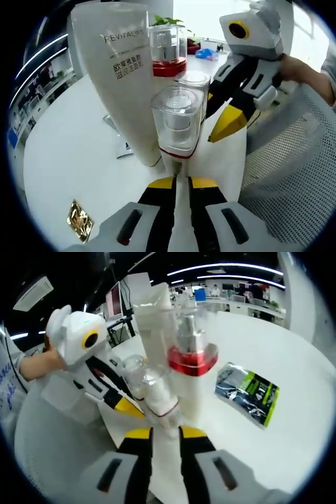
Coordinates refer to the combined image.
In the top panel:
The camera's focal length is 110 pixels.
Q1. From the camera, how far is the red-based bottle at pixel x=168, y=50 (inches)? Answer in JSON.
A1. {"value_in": 3.1}

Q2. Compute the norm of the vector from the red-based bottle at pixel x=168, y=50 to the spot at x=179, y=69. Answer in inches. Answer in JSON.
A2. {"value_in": 0.9}

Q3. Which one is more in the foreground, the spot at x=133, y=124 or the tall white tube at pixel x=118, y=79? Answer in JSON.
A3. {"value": "tall white tube at pixel x=118, y=79"}

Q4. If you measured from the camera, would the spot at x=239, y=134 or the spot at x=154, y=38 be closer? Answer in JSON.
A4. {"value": "spot at x=154, y=38"}

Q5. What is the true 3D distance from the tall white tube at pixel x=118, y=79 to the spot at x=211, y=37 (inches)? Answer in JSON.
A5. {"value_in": 86.4}

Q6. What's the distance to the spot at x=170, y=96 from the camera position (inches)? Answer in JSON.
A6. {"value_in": 2.5}

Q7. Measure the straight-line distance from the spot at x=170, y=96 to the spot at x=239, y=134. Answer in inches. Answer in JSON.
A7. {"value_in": 7.3}

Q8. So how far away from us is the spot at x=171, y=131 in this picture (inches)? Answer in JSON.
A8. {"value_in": 2.6}

